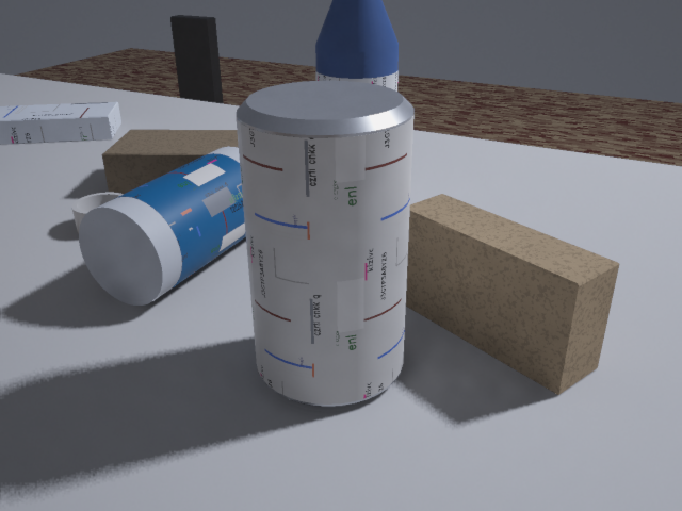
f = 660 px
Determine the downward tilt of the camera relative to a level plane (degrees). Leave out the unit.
27
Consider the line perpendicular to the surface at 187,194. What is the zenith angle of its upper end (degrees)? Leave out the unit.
33
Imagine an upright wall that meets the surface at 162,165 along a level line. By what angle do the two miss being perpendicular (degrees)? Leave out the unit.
90
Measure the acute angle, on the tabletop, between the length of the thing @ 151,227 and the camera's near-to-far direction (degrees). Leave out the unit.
27
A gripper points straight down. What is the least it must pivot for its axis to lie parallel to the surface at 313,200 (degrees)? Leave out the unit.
0
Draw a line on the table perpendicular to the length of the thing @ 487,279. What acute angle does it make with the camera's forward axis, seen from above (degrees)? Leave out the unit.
51
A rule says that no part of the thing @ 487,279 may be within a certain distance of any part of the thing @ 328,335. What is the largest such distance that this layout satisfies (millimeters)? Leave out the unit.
28
